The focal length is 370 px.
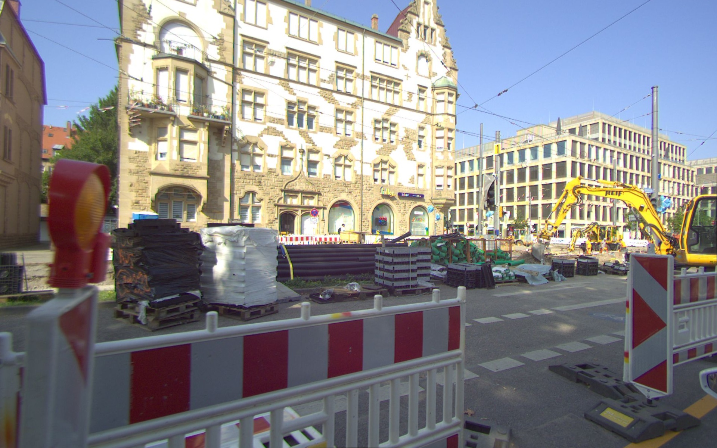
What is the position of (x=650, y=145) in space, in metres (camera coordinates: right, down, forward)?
(14.64, -3.93, 18.60)

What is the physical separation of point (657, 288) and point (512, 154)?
81514 millimetres

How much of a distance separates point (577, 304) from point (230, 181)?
955 inches

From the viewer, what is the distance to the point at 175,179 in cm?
2353

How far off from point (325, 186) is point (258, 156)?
5.77m

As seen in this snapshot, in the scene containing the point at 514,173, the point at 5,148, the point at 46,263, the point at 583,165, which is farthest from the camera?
the point at 514,173

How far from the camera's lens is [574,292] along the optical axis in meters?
8.31

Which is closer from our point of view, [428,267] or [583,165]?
[428,267]

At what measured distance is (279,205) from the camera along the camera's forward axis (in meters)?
28.4

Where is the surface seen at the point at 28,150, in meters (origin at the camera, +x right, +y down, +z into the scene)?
(-25.15, -5.55, 27.81)

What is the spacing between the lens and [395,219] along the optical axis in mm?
34192

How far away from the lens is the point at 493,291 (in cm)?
819

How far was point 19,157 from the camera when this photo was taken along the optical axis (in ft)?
84.6

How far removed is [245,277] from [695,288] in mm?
5668

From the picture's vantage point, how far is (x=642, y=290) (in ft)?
9.75

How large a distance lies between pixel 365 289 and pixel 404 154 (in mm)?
28268

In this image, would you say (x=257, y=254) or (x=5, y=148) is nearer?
(x=257, y=254)

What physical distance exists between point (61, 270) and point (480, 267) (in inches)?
530

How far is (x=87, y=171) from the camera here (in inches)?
1546

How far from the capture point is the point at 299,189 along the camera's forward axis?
29129mm

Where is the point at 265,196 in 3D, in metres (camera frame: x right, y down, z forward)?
(-7.27, -2.17, 27.83)

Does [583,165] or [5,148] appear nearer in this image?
[5,148]

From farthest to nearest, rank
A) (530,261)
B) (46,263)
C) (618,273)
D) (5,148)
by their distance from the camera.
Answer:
1. (5,148)
2. (46,263)
3. (530,261)
4. (618,273)
